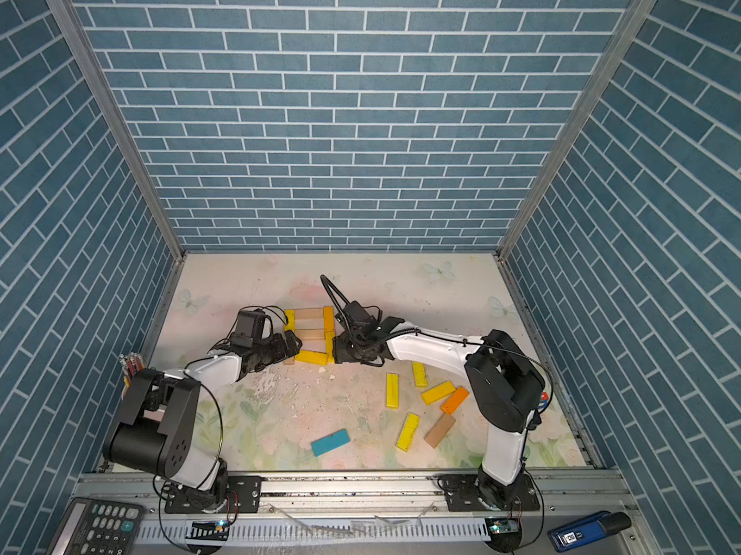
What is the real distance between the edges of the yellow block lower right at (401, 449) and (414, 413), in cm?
9.0
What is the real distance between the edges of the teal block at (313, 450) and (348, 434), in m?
0.09
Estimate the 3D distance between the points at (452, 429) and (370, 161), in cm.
75.9
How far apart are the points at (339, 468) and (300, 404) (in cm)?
18.0
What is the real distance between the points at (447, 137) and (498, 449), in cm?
77.6
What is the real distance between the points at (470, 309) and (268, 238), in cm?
72.3
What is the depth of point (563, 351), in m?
0.98
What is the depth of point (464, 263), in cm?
122.7
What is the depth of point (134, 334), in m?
1.00
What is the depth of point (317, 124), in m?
0.91
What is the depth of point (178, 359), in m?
0.97
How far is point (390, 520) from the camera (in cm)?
72.5
